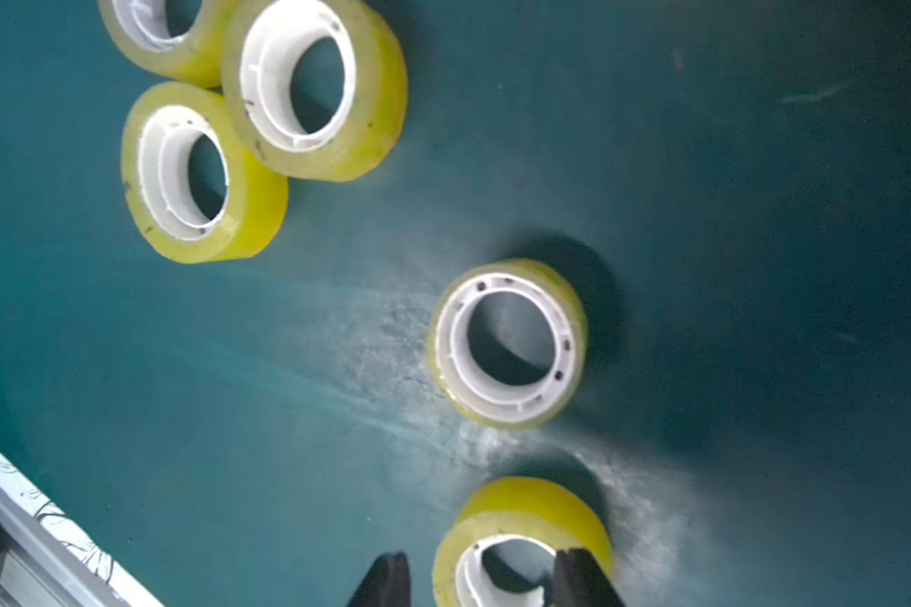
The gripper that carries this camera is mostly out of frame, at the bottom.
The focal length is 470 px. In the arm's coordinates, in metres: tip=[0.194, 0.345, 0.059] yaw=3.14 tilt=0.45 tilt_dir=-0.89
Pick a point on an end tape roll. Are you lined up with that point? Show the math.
End tape roll: at (516, 508)
Where the gripper would land: (506, 519)
Offset right in the picture ≈ 0.003 m
Offset up in the picture ≈ 0.003 m
Picture right, in the arm's axes = (cos(yaw), sin(yaw)) = (cos(3.14), sin(3.14)) = (-1.000, 0.002)
Picture up, in the arm's axes = (-sin(yaw), cos(yaw)) = (-0.002, -1.000)
Move = offset right × picture right + offset up × picture up = 0.003 × (-1.000, 0.002) + 0.003 × (-0.002, -1.000) = (-0.003, -0.003) m
Target = tip + move = (0.194, 0.345) + (-0.003, -0.003) = (0.191, 0.342) m
Length of the move = √((-0.003)² + (-0.003)²) = 0.004 m
Lined up (within 0.02 m)? 0.004 < 0.02, so yes
